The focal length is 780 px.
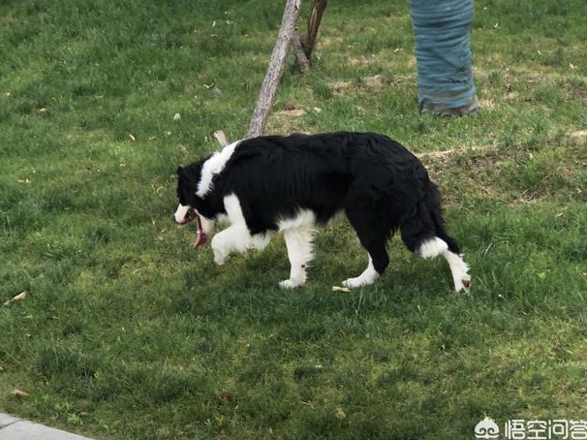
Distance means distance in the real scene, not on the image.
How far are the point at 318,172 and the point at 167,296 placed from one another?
1.51m

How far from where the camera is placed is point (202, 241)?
21.0 ft

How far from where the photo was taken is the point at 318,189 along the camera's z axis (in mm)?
5422

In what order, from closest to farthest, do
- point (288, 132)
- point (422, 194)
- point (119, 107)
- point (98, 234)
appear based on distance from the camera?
point (422, 194)
point (98, 234)
point (288, 132)
point (119, 107)

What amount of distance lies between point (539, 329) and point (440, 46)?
174 inches

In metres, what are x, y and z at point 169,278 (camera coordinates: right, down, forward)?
(-0.97, 0.46, 6.11)

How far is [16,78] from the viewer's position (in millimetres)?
11195

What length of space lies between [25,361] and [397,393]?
2.49 m

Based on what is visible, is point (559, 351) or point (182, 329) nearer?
point (559, 351)

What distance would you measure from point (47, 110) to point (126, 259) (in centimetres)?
453

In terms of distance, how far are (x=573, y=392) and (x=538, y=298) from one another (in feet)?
3.18

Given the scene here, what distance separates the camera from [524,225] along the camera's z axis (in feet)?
19.6

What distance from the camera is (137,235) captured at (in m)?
6.88

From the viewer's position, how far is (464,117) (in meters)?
8.28

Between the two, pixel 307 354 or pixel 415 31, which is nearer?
pixel 307 354

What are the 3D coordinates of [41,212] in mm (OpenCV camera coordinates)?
(-2424, -70, 7444)

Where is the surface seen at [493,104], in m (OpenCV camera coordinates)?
(2.27, -1.31, 8.80)

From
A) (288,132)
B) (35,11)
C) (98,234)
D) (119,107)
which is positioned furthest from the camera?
(35,11)

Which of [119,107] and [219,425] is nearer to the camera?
[219,425]

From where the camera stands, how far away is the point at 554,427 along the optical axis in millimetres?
3824

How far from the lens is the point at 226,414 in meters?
4.34

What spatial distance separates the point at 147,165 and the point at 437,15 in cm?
348

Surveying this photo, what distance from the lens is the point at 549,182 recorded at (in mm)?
6633
